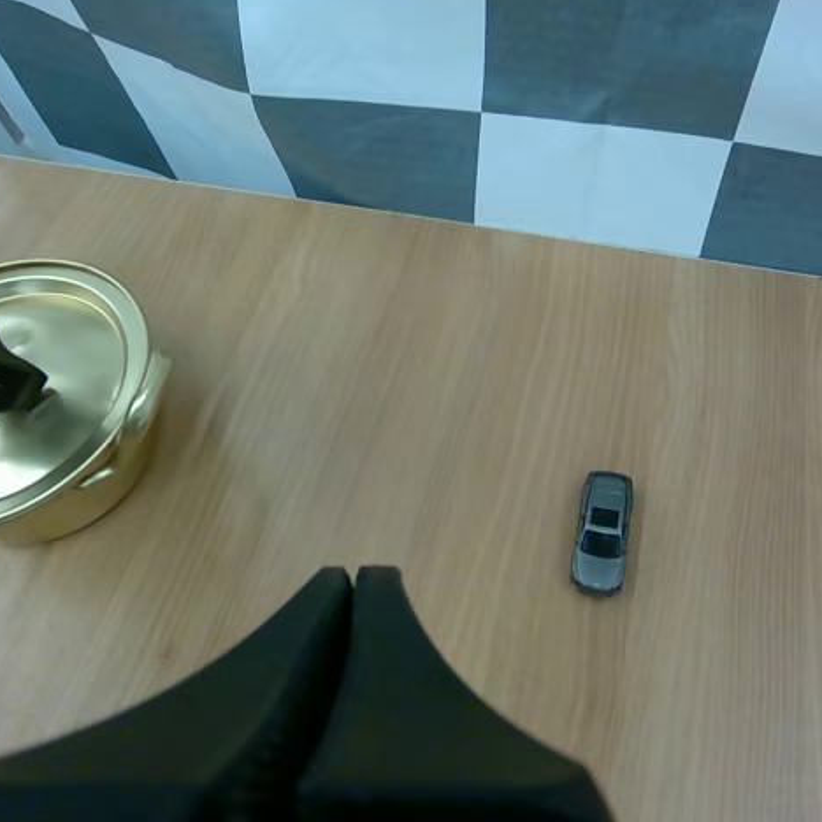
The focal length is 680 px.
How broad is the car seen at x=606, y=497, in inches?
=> approx. 1.0 inches
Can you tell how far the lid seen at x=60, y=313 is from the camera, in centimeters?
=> approx. 37.9 centimeters
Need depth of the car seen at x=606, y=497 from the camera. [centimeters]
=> approx. 35.8 centimeters
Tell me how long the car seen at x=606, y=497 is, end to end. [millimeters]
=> approx. 65 millimeters
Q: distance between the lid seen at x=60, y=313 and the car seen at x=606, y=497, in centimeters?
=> approx. 31.7 centimeters
